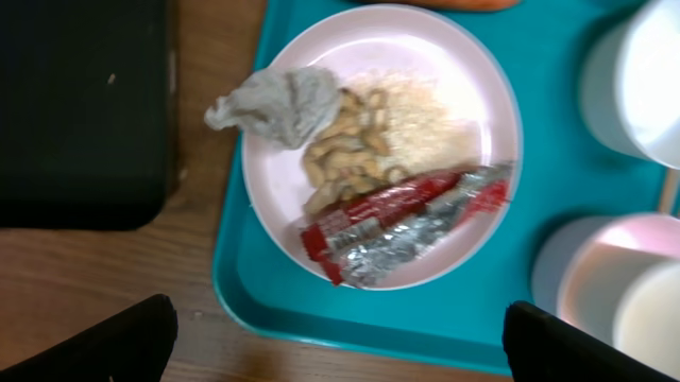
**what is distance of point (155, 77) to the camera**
22.1 centimetres

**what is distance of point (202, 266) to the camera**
24.4 centimetres

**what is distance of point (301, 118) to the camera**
19.0 centimetres

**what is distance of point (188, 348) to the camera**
25.0 centimetres

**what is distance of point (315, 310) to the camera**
25.8 centimetres

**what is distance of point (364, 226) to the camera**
20.9 centimetres

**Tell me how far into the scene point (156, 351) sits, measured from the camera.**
8.6 centimetres

